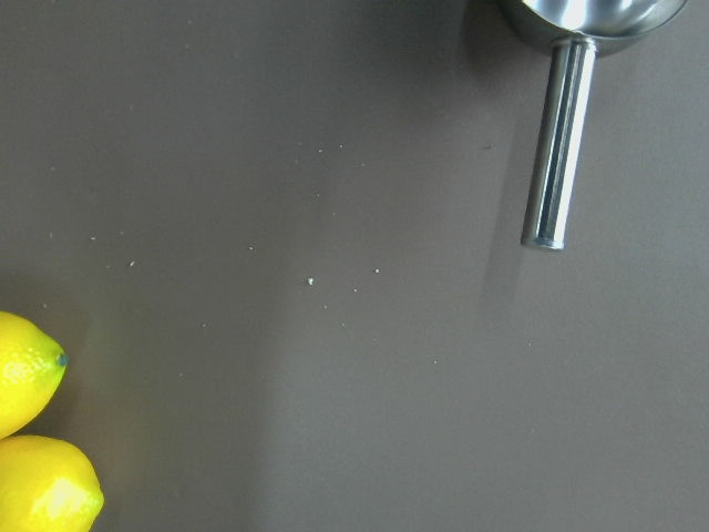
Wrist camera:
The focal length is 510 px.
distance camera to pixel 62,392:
288 mm
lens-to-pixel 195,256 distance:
282 mm
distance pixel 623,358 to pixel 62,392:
318 mm
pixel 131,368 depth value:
287 mm
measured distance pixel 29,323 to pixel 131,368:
56 mm
